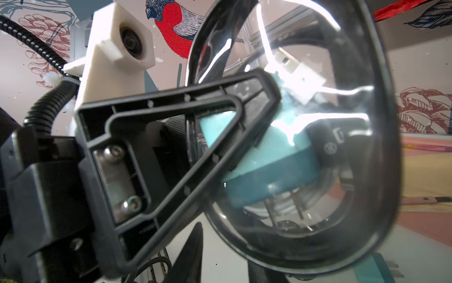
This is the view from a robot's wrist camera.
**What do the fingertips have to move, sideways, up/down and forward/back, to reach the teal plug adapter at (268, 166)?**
Right 16 millimeters, up 52 millimeters, back 13 millimeters.

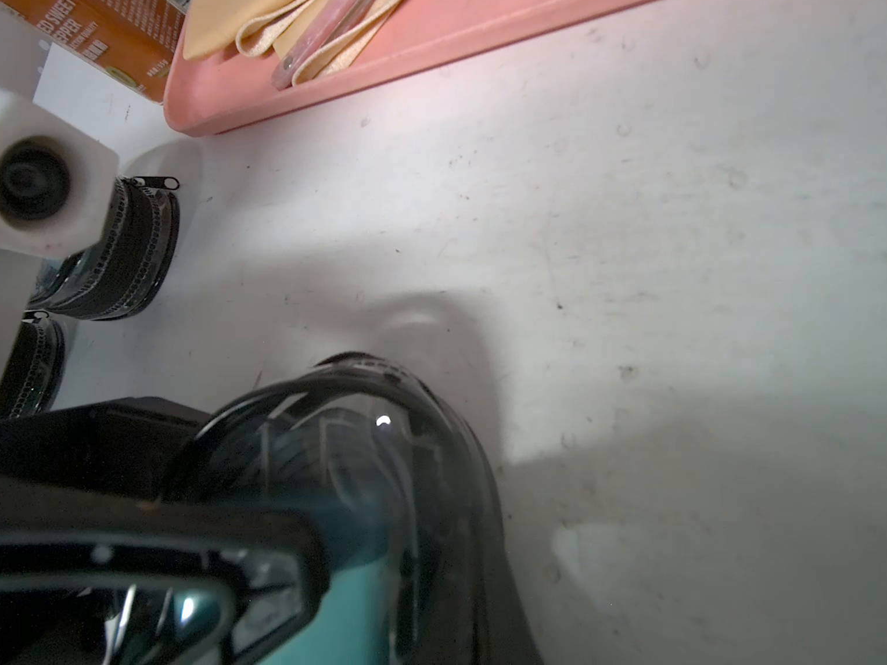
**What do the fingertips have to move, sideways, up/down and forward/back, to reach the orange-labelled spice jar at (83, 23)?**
Left 199 millimeters, up 122 millimeters, forward 172 millimeters.

